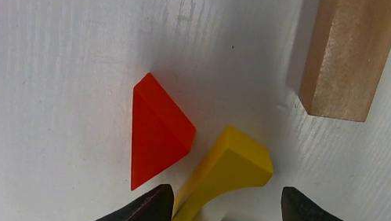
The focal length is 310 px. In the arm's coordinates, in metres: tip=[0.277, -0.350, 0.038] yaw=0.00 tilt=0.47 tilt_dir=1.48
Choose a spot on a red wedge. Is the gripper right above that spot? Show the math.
Red wedge: pixel (154, 133)
Spot straight below the gripper: (226, 192)
Gap right in the picture ≈ -0.028 m
Gap up in the picture ≈ 0.036 m
Picture right, in the arm's axes = (cos(yaw), sin(yaw)) = (cos(0.00), sin(0.00)) = (1.000, 0.000)
Picture up, in the arm's axes = (-sin(yaw), cos(yaw)) = (0.000, 1.000)
Move = gap right × picture right + gap up × picture up = -0.028 × (1.000, 0.000) + 0.036 × (0.000, 1.000) = (-0.028, 0.036) m
New position = tip + move = (0.277, -0.350) + (-0.028, 0.036) = (0.249, -0.314) m
Length of the move = √((-0.028)² + 0.036²) = 0.046 m
Lined up (within 0.02 m)? 0.046 ≥ 0.02, so no
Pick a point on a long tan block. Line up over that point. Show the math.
Long tan block: pixel (352, 46)
Spot straight below the gripper: (226, 192)
Gap right in the picture ≈ 0.046 m
Gap up in the picture ≈ 0.068 m
Picture right, in the arm's axes = (cos(yaw), sin(yaw)) = (cos(0.00), sin(0.00)) = (1.000, 0.000)
Picture up, in the arm's axes = (-sin(yaw), cos(yaw)) = (0.000, 1.000)
Move = gap right × picture right + gap up × picture up = 0.046 × (1.000, 0.000) + 0.068 × (0.000, 1.000) = (0.046, 0.068) m
New position = tip + move = (0.277, -0.350) + (0.046, 0.068) = (0.323, -0.282) m
Length of the move = √(0.046² + 0.068²) = 0.082 m
Lined up before moving (within 0.02 m)? 0.082 ≥ 0.02, so no
